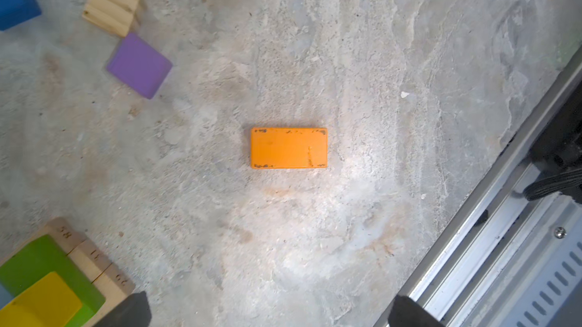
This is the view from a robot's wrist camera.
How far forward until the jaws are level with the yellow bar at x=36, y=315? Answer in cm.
approximately 3.1 cm
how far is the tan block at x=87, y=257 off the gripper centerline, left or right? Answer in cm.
left by 12.8 cm
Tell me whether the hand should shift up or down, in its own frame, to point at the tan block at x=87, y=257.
down
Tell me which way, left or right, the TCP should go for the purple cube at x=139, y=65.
left
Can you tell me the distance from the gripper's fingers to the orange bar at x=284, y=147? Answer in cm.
approximately 11.7 cm
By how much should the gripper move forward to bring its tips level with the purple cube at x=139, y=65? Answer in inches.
approximately 4.9 in
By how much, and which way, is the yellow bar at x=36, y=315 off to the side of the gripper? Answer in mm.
left by 127 mm
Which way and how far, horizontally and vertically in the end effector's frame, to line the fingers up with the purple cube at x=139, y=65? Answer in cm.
left by 8.6 cm / up by 6.1 cm
